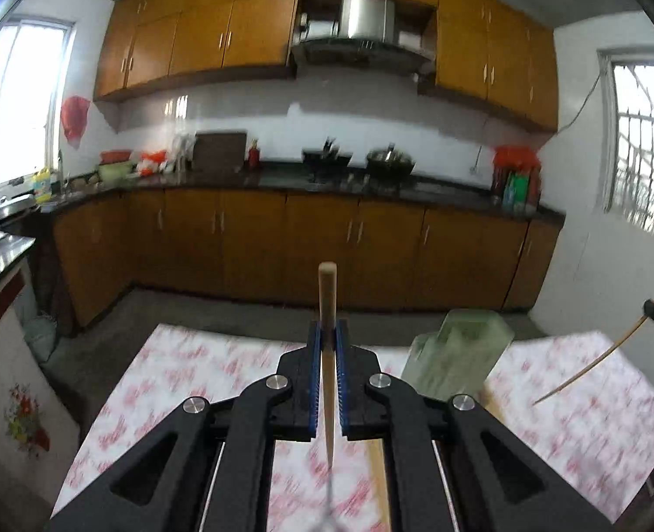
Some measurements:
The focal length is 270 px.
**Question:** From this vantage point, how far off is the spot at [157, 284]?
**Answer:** 161 cm

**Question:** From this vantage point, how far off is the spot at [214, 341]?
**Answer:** 45 cm

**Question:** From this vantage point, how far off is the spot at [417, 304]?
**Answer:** 166 cm

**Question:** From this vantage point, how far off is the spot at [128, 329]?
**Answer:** 124 cm

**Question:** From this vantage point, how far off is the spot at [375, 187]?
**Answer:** 148 cm

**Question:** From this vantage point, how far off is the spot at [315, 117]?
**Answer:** 171 cm

